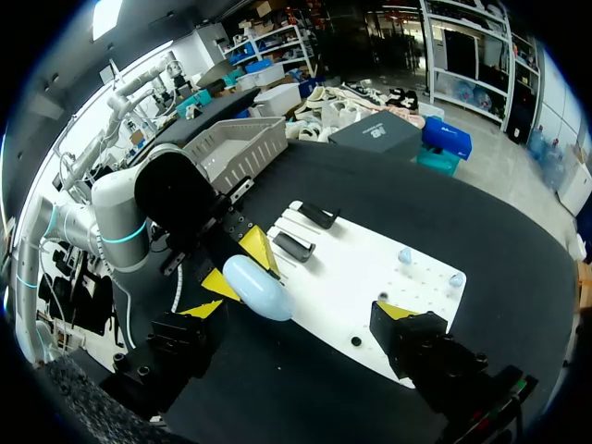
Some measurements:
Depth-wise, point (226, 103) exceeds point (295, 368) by 93.1 cm.
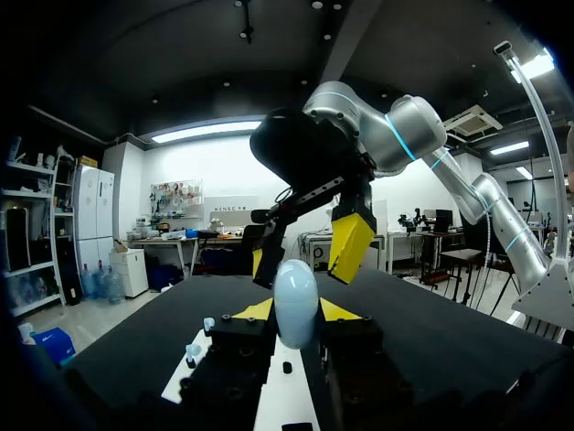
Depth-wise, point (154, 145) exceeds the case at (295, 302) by 295.8 cm.
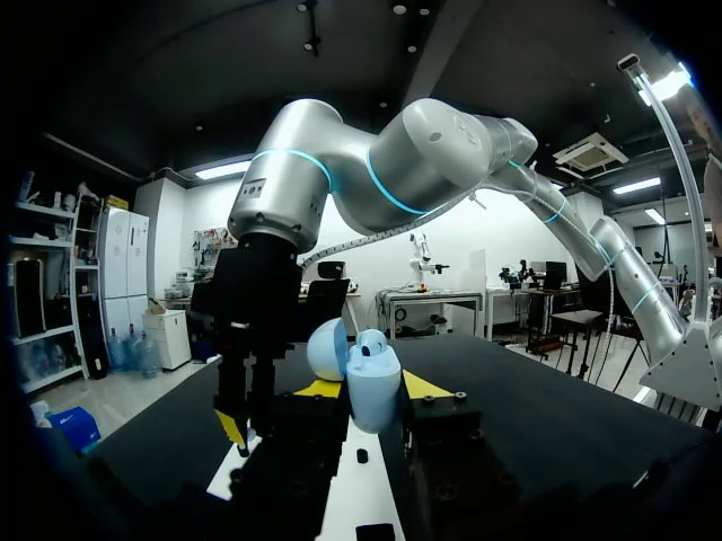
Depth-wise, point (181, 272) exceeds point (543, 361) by 54.8 cm.
